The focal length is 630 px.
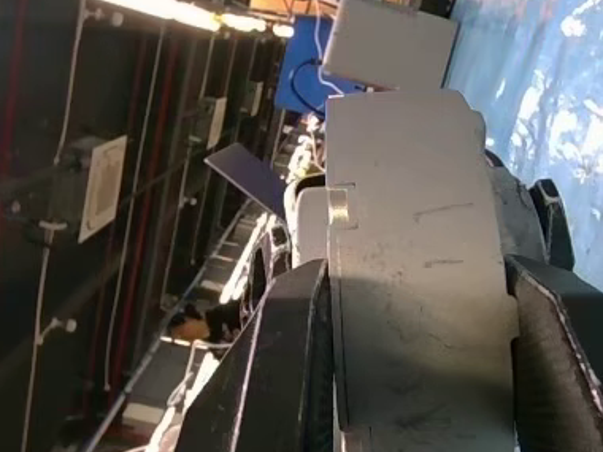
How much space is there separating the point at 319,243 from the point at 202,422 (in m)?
0.048

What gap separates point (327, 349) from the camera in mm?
79

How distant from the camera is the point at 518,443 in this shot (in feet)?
0.274

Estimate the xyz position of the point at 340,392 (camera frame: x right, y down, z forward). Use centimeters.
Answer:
(0.6, 2.3, 8.8)

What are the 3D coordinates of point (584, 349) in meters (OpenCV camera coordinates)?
(0.031, 0.014, 0.067)

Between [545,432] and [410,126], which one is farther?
[410,126]

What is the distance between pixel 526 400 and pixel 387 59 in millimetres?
891

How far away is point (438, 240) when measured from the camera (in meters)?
0.087

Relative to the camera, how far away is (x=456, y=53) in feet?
2.902

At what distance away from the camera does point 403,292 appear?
0.282 feet

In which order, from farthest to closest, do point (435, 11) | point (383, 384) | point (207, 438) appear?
point (435, 11) → point (383, 384) → point (207, 438)

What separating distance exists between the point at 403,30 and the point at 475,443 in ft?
2.926

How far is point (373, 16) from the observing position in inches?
35.84

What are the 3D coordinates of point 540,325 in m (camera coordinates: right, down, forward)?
(0.029, 0.012, 0.075)

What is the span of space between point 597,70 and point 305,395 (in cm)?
33.8

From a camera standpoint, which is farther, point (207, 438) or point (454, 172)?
point (454, 172)

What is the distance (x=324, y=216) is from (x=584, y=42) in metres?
0.327

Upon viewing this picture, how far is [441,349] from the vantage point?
3.36 inches

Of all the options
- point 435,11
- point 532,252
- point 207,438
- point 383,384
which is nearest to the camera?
point 207,438

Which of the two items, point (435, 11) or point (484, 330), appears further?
point (435, 11)

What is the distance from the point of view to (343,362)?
0.286 ft

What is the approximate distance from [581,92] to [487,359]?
0.321 meters

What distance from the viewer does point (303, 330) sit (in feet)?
0.240
